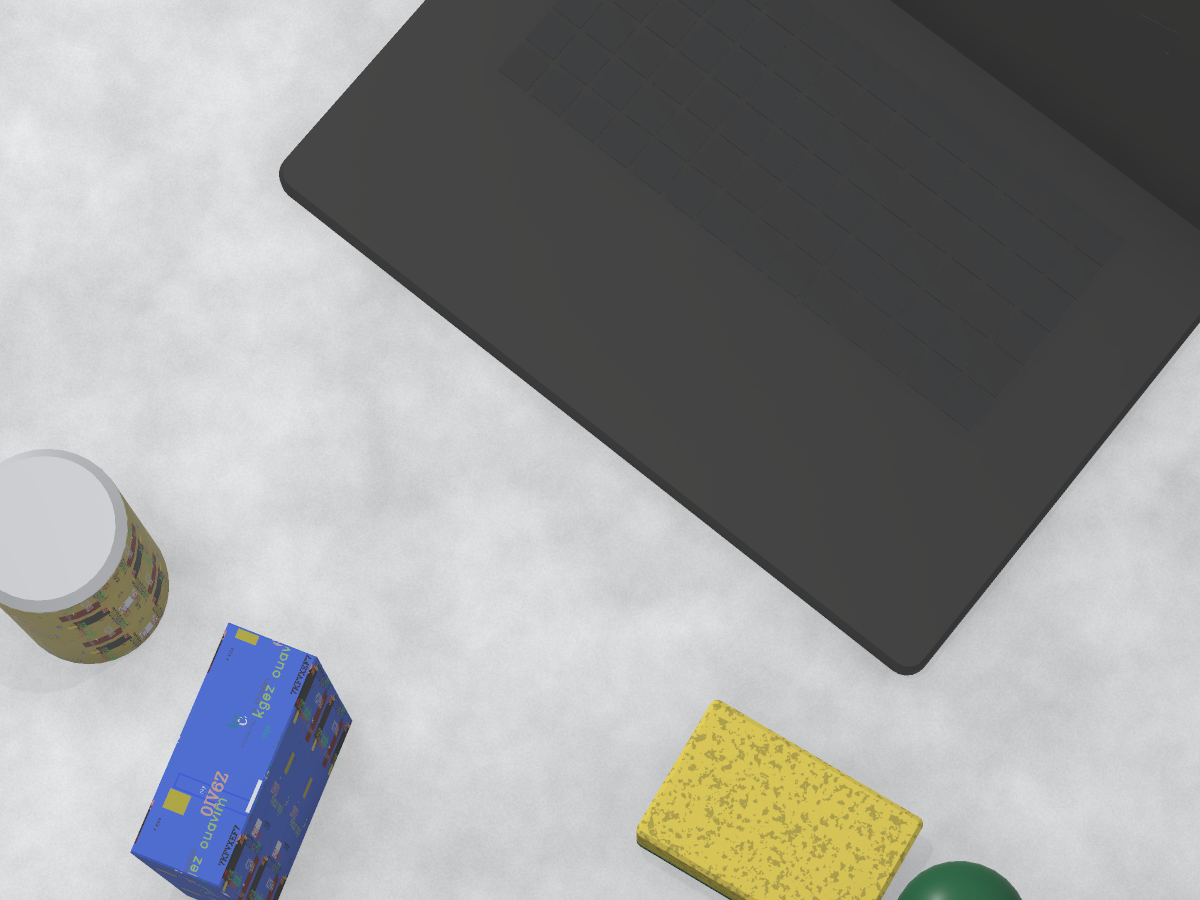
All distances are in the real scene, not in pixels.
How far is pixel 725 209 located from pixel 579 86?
8.6 centimetres

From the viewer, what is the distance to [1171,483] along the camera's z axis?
1.35m

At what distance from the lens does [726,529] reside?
1.34 meters

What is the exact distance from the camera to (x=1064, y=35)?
132.4 cm

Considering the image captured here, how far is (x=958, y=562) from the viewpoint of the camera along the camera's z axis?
4.373 ft

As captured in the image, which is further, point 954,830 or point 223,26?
point 223,26

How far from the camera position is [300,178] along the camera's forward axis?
1.38 metres

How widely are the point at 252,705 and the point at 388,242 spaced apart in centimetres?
27.1

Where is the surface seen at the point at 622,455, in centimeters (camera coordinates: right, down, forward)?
(1.0, 0.2, 135.1)

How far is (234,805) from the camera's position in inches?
46.02

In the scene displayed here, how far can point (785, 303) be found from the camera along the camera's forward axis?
1362 millimetres

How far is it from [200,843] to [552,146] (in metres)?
0.38

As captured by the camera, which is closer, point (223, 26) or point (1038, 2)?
point (1038, 2)

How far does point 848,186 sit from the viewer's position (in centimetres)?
137.4

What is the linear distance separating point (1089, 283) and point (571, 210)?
0.747ft

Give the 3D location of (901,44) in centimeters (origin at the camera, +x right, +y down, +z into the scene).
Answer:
(13.4, -18.0, 139.0)
